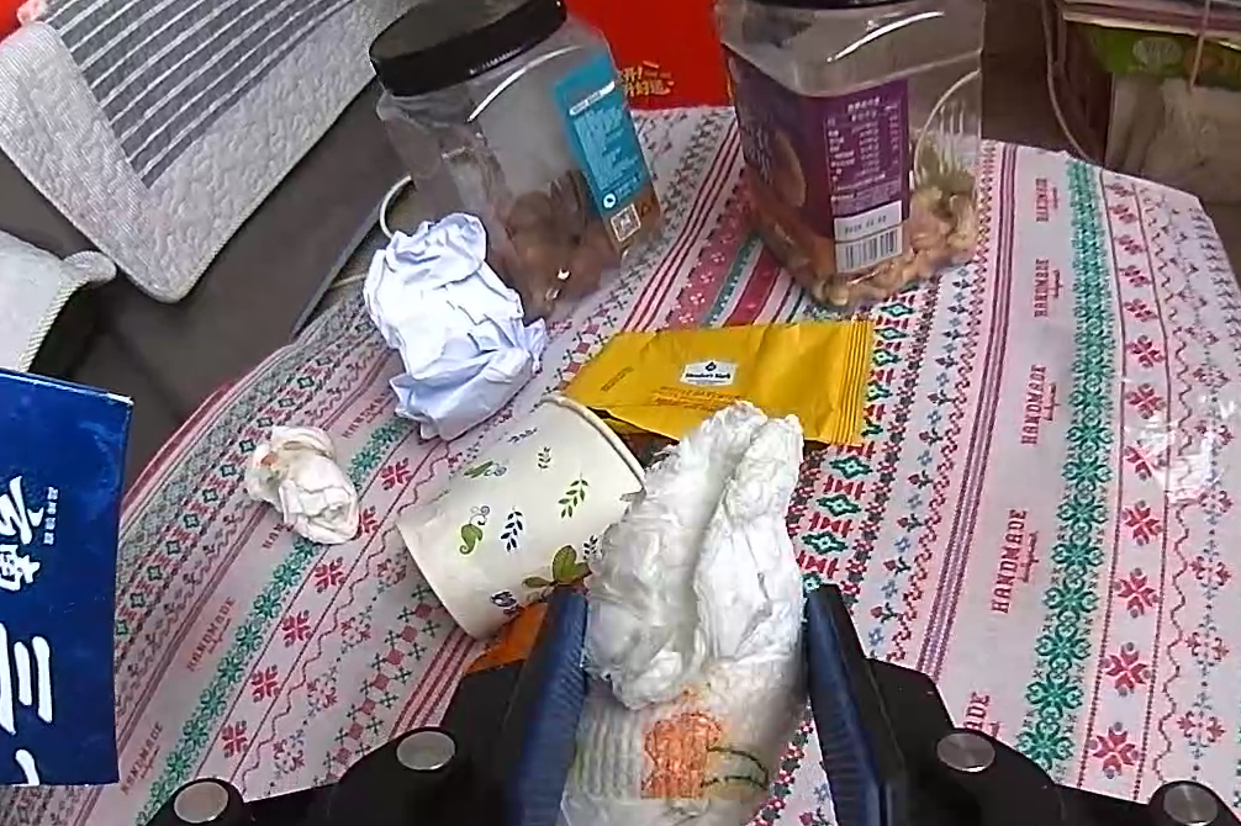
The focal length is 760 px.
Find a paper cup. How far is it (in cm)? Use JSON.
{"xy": [523, 530], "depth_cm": 24.4}
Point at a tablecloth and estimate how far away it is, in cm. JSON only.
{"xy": [1134, 481], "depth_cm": 25.5}
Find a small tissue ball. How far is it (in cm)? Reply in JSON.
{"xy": [307, 481], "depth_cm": 29.8}
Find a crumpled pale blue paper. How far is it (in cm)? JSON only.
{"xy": [455, 327], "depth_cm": 32.4}
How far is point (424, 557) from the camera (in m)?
0.239
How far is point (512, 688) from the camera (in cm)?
9.2
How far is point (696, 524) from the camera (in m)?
0.127
